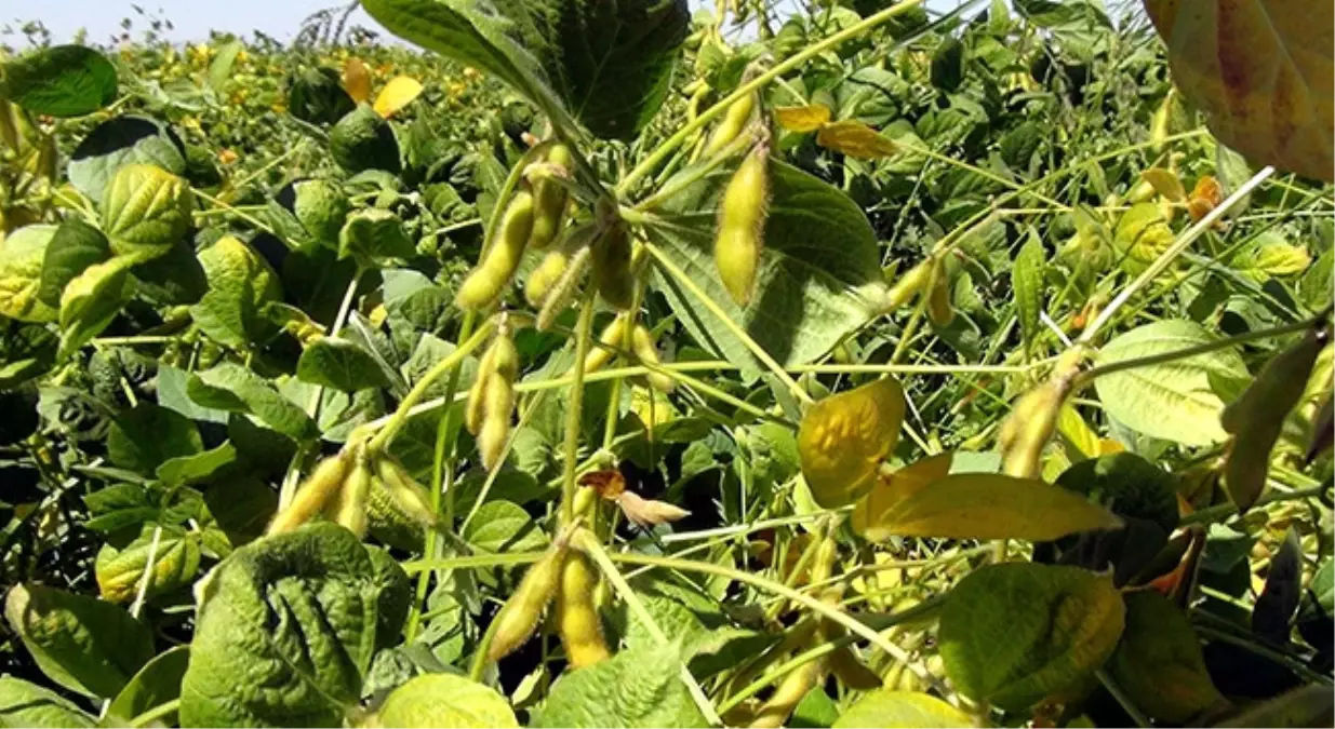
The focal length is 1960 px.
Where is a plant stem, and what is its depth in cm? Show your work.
Pixel: (779, 592)
Edges: (609, 554), (937, 683)
Size in the image = sqrt((937 - 609)^2 + (683 - 554)^2) = 352 px
Real size ≈ 9.4 cm
Distance from the camera = focal length * real size / size in the image = 1960 * 9.4 / 352 = 52.3 cm
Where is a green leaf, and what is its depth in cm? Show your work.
Pixel: (993, 511)
Edges: (870, 522), (1119, 522)
Size in the image = 1119 - 870 = 249 px
Real size ≈ 6.7 cm
Distance from the camera = focal length * real size / size in the image = 1960 * 6.7 / 249 = 52.7 cm
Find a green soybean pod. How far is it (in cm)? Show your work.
Pixel: (743, 226)
Edges: (733, 300), (756, 147)
Size in the image = sqrt((756 - 733)^2 + (300 - 147)^2) = 155 px
Real size ≈ 4.5 cm
Distance from the camera = focal length * real size / size in the image = 1960 * 4.5 / 155 = 56.9 cm
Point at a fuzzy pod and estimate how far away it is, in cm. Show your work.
Pixel: (1266, 416)
Edges: (1230, 496), (1308, 329)
Size in the image = sqrt((1308 - 1230)^2 + (496 - 329)^2) = 184 px
Real size ≈ 4.8 cm
Distance from the camera = focal length * real size / size in the image = 1960 * 4.8 / 184 = 51.1 cm
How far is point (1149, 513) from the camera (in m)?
0.605
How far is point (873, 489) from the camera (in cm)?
56.3
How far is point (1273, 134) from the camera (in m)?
0.418
